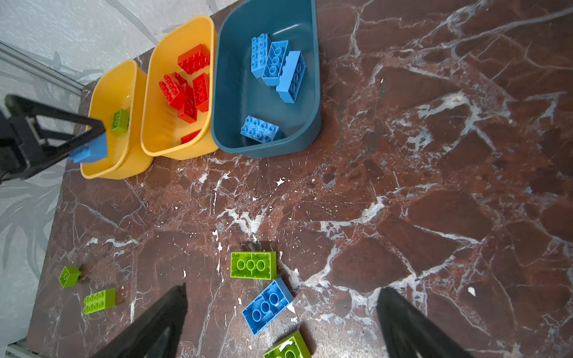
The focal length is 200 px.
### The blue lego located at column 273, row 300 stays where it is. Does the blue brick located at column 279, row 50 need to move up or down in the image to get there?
down

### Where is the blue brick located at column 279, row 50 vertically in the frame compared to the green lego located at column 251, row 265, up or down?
up

